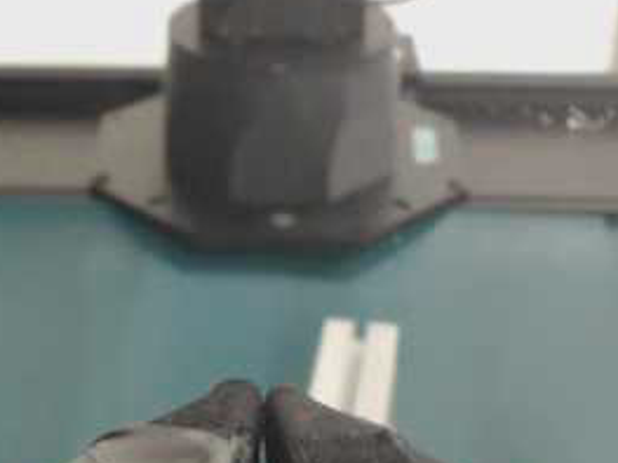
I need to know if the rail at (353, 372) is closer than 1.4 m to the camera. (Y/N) Y.
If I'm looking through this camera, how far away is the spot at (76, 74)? Approximately 1.010 m.
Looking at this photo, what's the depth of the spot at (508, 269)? Approximately 0.804 m.
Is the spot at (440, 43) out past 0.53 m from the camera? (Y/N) Y.
